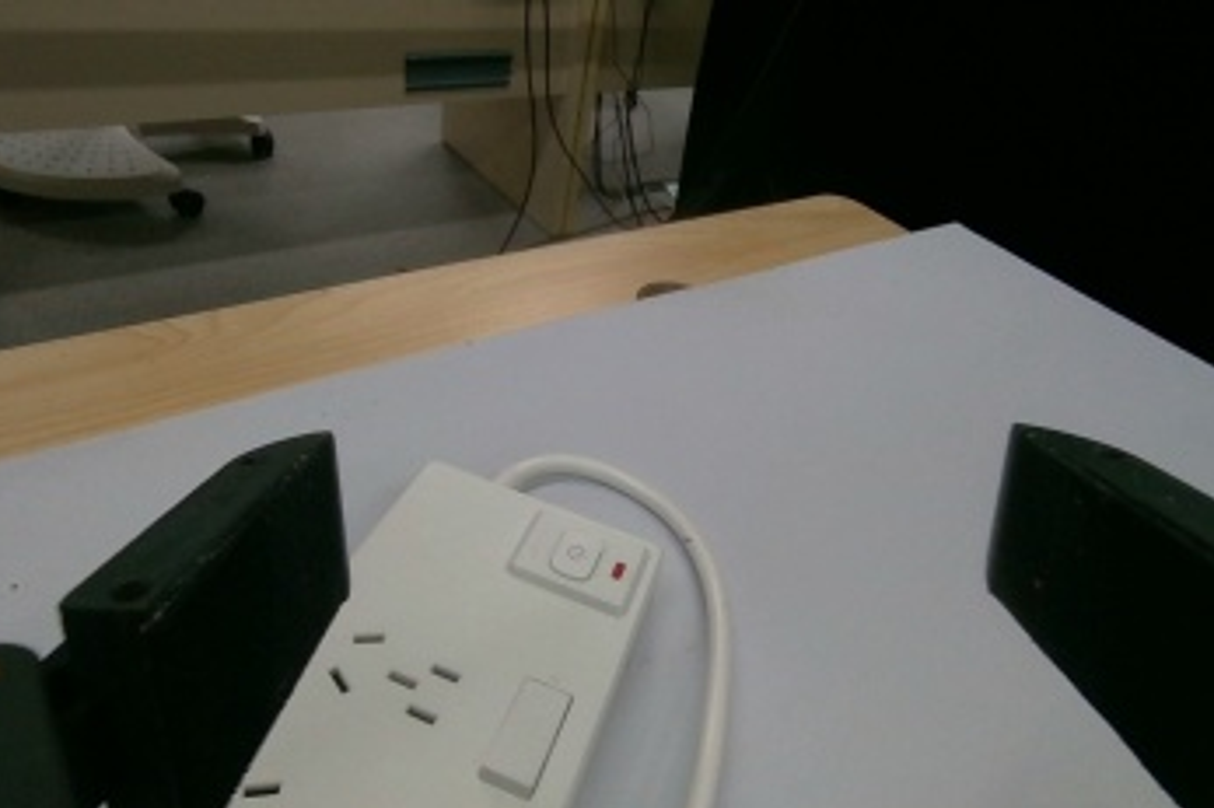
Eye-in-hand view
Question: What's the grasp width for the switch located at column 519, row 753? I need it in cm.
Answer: About 1.4 cm.

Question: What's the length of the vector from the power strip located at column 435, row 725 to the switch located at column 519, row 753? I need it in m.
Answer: About 0.022 m.

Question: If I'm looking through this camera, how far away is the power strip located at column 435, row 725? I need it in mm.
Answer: About 189 mm.

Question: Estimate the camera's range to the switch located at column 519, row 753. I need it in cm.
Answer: About 18.6 cm.

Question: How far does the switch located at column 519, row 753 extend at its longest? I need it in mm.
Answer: About 28 mm.

